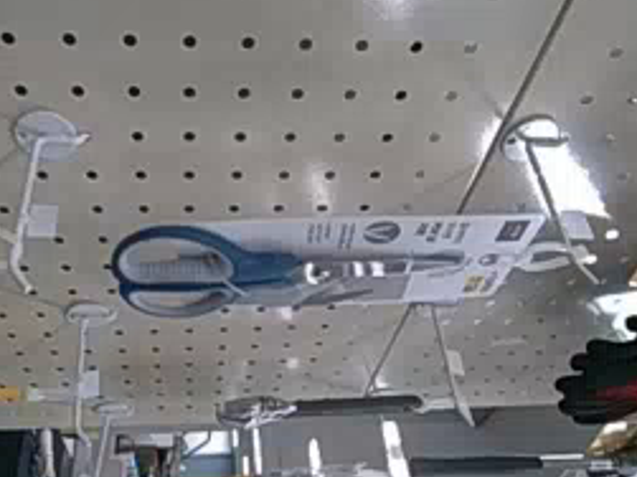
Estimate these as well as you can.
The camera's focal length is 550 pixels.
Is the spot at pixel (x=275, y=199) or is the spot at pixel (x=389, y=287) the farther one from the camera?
the spot at pixel (x=275, y=199)
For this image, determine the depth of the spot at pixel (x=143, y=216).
13.6 inches
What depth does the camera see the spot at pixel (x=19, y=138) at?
11.0 inches
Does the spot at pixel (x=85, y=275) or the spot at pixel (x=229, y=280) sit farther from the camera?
the spot at pixel (x=85, y=275)
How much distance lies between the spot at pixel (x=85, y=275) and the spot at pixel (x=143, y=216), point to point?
3.0 inches
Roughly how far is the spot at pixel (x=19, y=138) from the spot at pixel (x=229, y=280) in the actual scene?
5.6 inches
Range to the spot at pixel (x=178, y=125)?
11.7 inches
